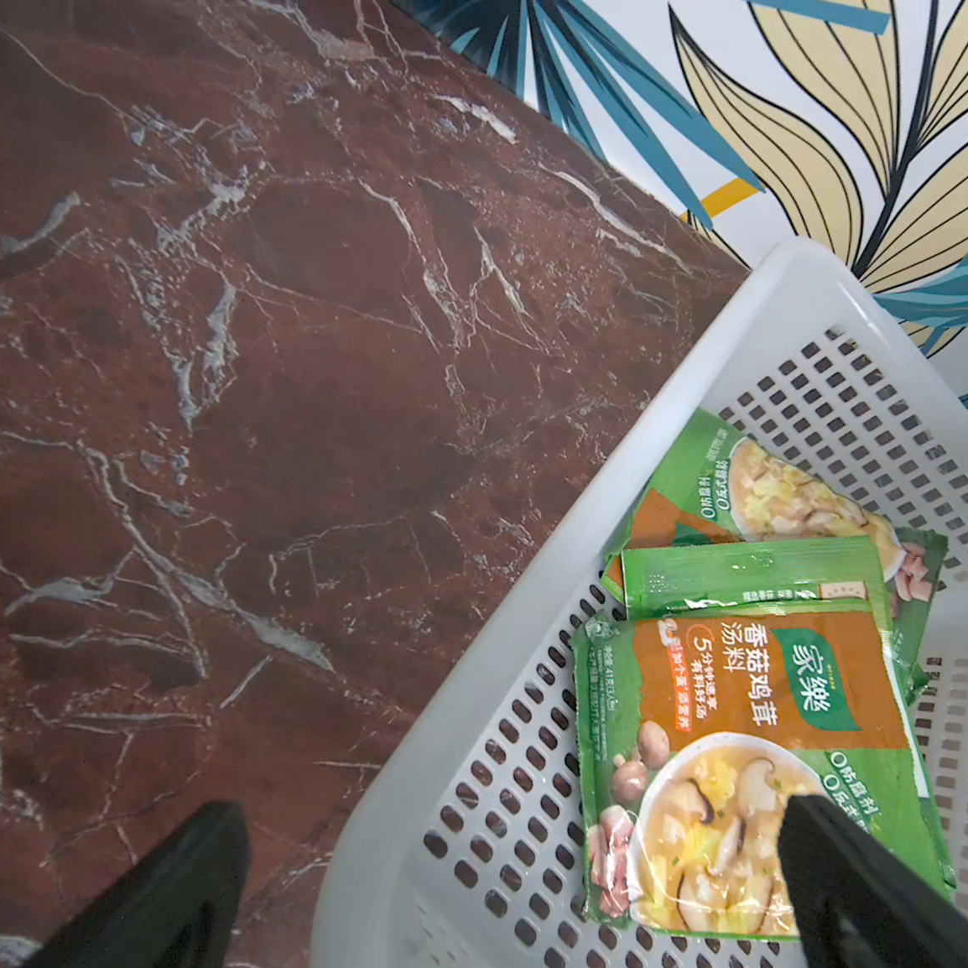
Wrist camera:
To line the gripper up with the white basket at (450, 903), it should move 2.3 cm to the left and 12.3 cm down.
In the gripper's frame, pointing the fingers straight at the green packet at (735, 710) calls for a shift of 10.1 cm to the right and 10.8 cm down.
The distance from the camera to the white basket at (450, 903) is 20.2 cm.
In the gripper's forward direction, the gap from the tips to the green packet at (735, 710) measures 12.7 cm.
